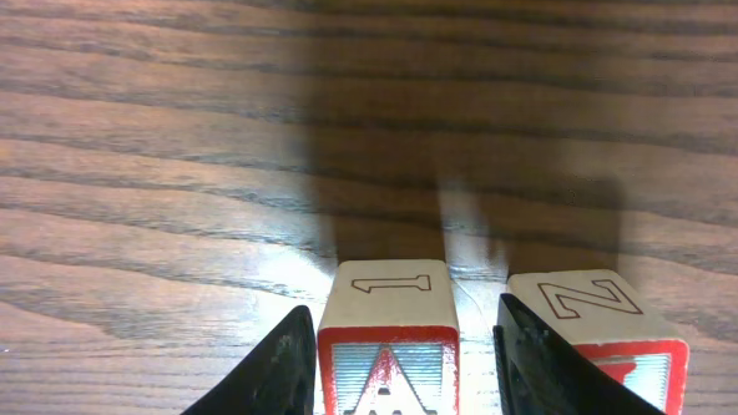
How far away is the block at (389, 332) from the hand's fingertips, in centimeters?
1.5 cm
